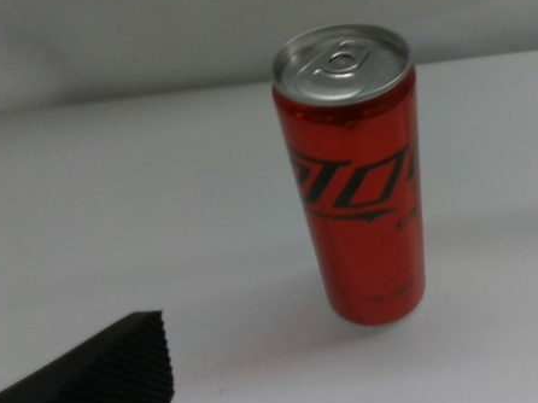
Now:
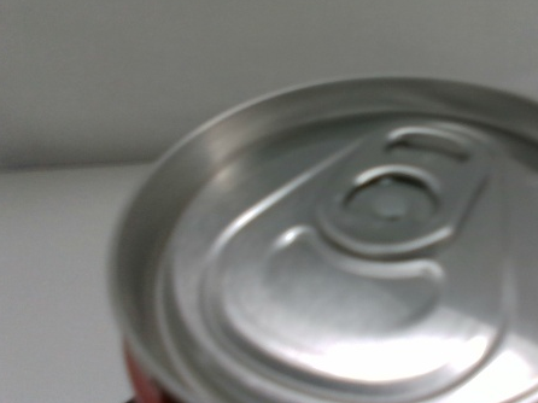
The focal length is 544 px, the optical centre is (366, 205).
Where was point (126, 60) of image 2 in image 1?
[182, 26]
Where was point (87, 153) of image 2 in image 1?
[155, 91]
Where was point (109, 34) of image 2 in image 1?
[172, 10]
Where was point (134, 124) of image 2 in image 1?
[186, 69]
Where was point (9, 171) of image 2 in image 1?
[104, 105]
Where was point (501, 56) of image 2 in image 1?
[422, 11]
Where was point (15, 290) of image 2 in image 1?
[138, 168]
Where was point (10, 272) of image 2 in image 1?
[130, 159]
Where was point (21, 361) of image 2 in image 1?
[155, 200]
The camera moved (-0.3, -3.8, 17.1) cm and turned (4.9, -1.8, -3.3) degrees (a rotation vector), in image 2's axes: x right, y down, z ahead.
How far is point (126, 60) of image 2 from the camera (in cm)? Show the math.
Match in image 1: (182, 26)
Lens distortion: small
With the camera's turn undone = (182, 26) rotated by (-4.9, 1.8, 3.3) degrees = (214, 68)
Shift in x = 214 − 126 = 88 px
Pixels from centre = 214 − 366 = -152 px
Depth = (focal length × move right − pixels from centre × move ahead) / shift = (544 × (-0.3) − (-152) × 17.1) / 88 = (-163.2 − (-2599.2)) / 88 = 2436 / 88 = 27.7 cm
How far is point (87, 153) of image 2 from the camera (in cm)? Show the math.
Match in image 1: (155, 91)
Lens distortion: small
With the camera's turn undone = (155, 91) rotated by (-4.9, 1.8, 3.3) degrees = (183, 129)
Shift in x = 183 − 87 = 96 px
Pixels from centre = 183 − 366 = -183 px
Depth = (focal length × move right − pixels from centre × move ahead) / shift = (544 × (-0.3) − (-183) × 17.1) / 96 = (-163.2 − (-3129.3)) / 96 = 2966.1 / 96 = 30.9 cm
